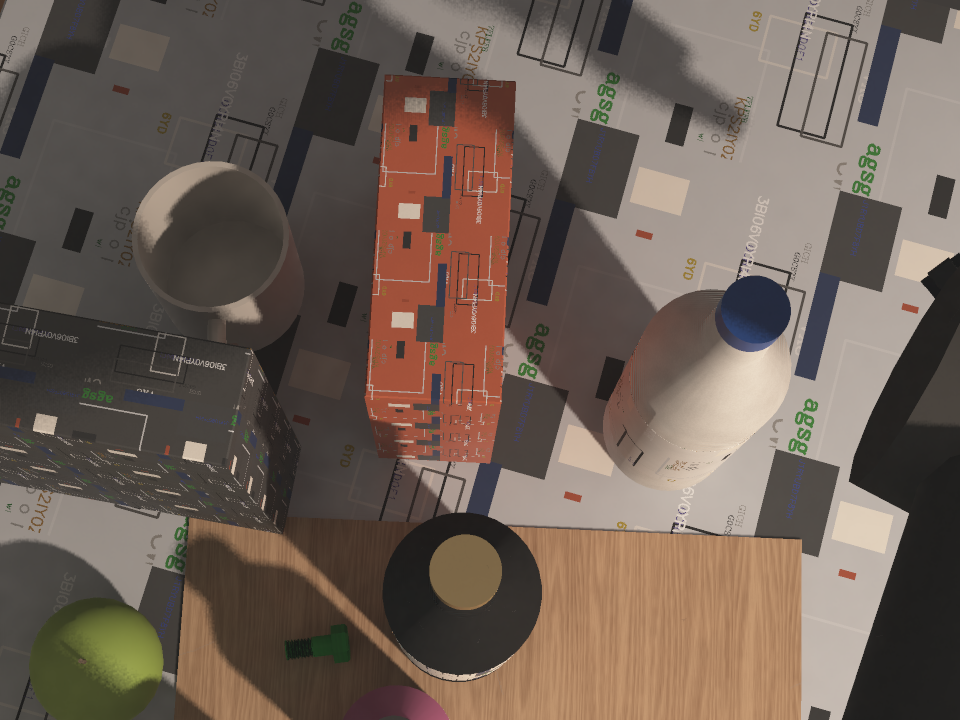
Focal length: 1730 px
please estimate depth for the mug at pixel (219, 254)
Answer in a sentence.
Its depth is about 104.5 cm.

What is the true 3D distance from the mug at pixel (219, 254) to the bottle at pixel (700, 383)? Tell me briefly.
Just about 35.9 cm.

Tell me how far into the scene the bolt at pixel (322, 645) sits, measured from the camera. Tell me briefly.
98.5 cm or so.

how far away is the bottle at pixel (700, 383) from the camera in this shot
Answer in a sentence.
It's 81.0 cm away.

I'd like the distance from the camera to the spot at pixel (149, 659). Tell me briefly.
Maybe 94.9 cm.

